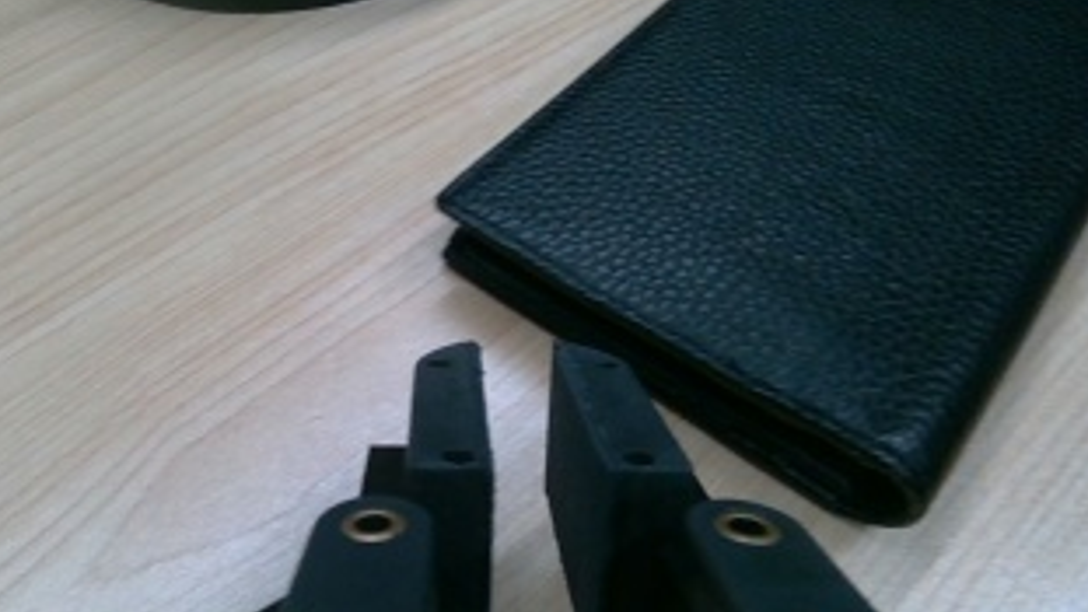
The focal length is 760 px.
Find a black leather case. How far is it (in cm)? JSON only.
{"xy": [781, 208], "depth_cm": 14.0}
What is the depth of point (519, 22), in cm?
20.2
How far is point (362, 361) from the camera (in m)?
0.144
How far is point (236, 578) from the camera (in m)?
0.122
